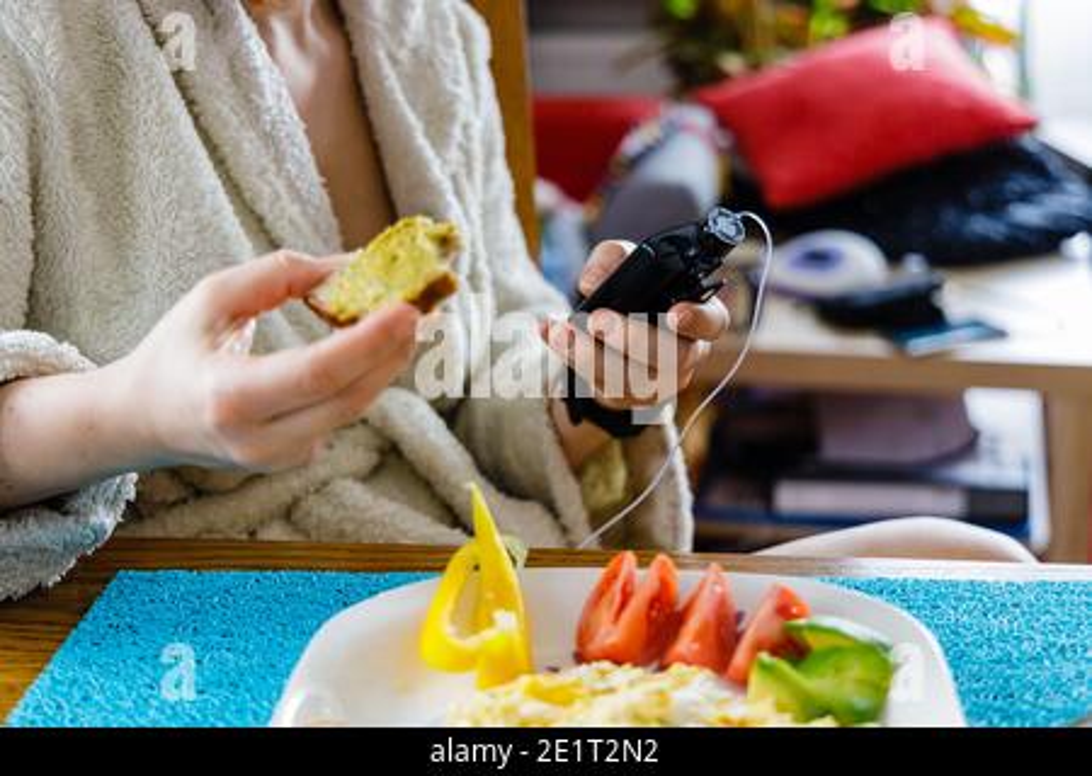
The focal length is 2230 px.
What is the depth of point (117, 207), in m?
1.143
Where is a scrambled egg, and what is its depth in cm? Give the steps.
Pixel: (617, 702)
Endpoints: (452, 711), (826, 721)
Apparent span = √((826 - 452)² + (721 - 711)²) = 374 px
Physical span ≈ 15.2 cm
Distance from the camera = focal length · physical span / apparent span = 2230 · 15.2 / 374 = 90.6 cm
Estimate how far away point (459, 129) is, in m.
1.304
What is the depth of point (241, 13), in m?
1.169
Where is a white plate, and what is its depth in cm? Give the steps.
Pixel: (554, 597)
Endpoints: (297, 665), (933, 641)
Apparent span = √((933 - 297)² + (665 - 641)²) = 636 px
Physical span ≈ 27.2 cm
Distance from the camera = focal length · physical span / apparent span = 2230 · 27.2 / 636 = 95.4 cm
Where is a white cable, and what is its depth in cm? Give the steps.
Pixel: (712, 394)
Endpoints: (586, 549), (772, 238)
Apparent span = √((772 - 586)² + (549 - 238)²) = 362 px
Physical span ≈ 18.6 cm
Distance from the camera = focal length · physical span / apparent span = 2230 · 18.6 / 362 = 114.6 cm
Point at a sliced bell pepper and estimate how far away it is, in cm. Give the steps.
Pixel: (488, 617)
Endpoints: (479, 491), (479, 685)
Apparent span = 685 - 491 = 194 px
Physical span ≈ 8.4 cm
Distance from the camera = focal length · physical span / apparent span = 2230 · 8.4 / 194 = 96.6 cm
